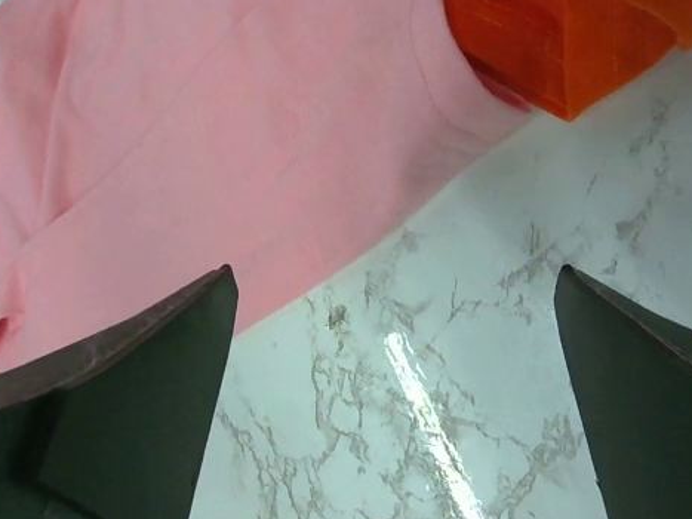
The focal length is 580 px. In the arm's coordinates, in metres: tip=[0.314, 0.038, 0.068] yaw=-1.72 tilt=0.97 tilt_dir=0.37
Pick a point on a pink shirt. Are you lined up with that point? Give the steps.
Pink shirt: at (228, 79)
Going straight down, the gripper lands at: (494, 256)
Gap right in the picture ≈ -0.129 m
Gap up in the picture ≈ 0.071 m
Picture right, in the arm's axes = (cos(yaw), sin(yaw)) = (cos(-1.72), sin(-1.72)) = (-0.149, -0.989)
Picture up, in the arm's axes = (-sin(yaw), cos(yaw)) = (0.989, -0.149)
Move = gap right * picture right + gap up * picture up = -0.129 * (-0.149, -0.989) + 0.071 * (0.989, -0.149) = (0.089, 0.117) m
Target = tip + move = (0.314, 0.038) + (0.089, 0.117) = (0.403, 0.155) m
Distance to move = sqrt(0.089^2 + 0.117^2) = 0.147 m
Lined up (within 0.02 m)? 0.147 >= 0.02, so no
